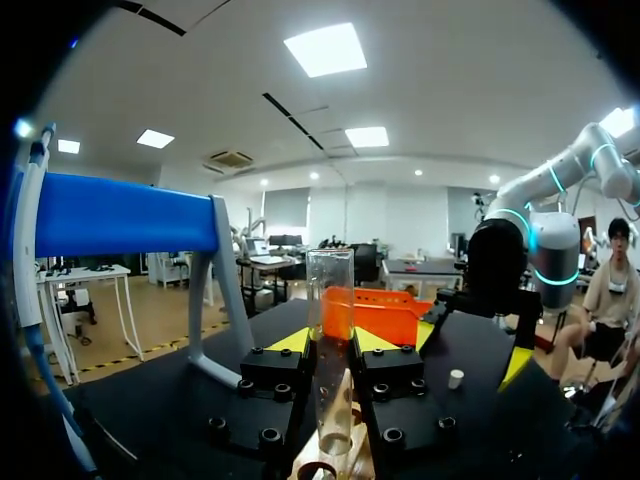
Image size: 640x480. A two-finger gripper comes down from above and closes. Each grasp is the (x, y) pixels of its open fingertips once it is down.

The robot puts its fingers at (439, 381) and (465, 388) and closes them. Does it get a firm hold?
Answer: Yes

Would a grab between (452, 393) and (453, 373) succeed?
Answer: Yes

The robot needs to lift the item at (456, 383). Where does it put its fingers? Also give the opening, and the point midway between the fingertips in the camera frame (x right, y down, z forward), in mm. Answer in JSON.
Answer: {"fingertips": [[436, 384], [468, 379]], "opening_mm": 59, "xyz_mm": [194, 208, 248]}

